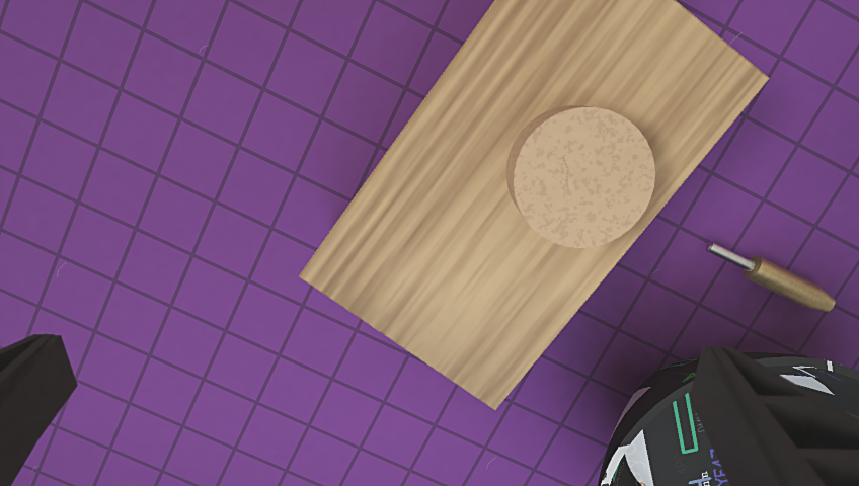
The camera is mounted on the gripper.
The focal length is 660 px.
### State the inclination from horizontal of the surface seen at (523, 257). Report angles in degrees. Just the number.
0

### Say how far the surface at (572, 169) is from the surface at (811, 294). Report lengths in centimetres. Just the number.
13

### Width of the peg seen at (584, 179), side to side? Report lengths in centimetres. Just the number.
3

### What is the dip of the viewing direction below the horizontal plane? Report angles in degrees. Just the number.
77

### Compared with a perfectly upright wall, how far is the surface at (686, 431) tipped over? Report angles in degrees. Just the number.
90

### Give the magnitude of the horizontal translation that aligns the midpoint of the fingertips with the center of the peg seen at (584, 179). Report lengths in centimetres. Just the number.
5

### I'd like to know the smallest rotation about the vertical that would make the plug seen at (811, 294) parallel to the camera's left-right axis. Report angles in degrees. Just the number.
26

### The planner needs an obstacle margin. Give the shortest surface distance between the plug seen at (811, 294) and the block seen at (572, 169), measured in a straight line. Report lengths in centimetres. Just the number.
4

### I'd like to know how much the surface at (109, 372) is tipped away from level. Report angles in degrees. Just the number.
0

